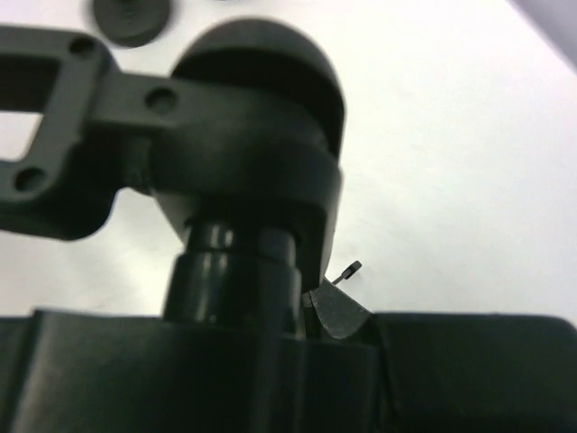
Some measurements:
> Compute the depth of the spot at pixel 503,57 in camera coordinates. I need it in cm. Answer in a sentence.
Looking through the camera, the spot at pixel 503,57 is about 40.3 cm away.
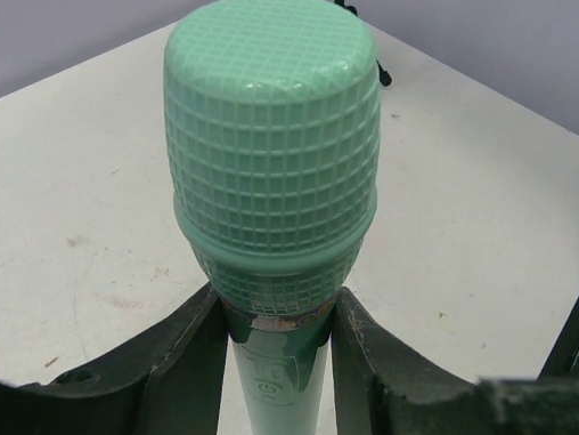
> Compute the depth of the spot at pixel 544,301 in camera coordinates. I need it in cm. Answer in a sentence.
Looking through the camera, the spot at pixel 544,301 is about 48.2 cm away.
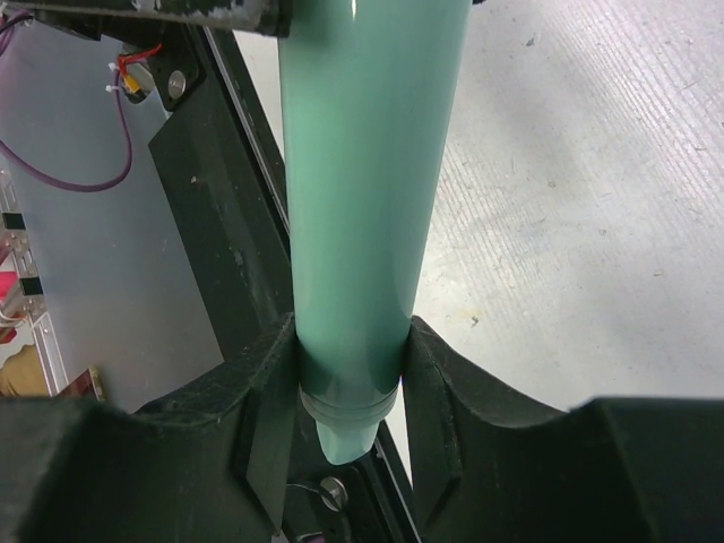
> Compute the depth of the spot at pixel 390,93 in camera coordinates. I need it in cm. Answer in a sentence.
Looking through the camera, the spot at pixel 390,93 is about 7.3 cm away.
